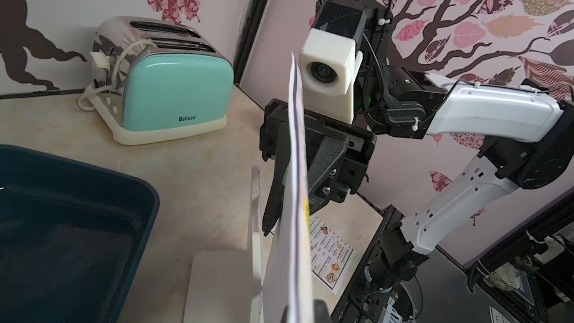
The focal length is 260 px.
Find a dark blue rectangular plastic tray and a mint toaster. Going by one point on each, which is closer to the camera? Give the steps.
Dark blue rectangular plastic tray: at (36, 225), depth: about 37.9 cm
Mint toaster: at (167, 100), depth: about 54.7 cm
Compare the depths: 37.9 < 54.7
Closer: dark blue rectangular plastic tray
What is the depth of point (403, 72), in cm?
30.6
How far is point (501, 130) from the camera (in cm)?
34.4
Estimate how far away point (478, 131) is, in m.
0.340
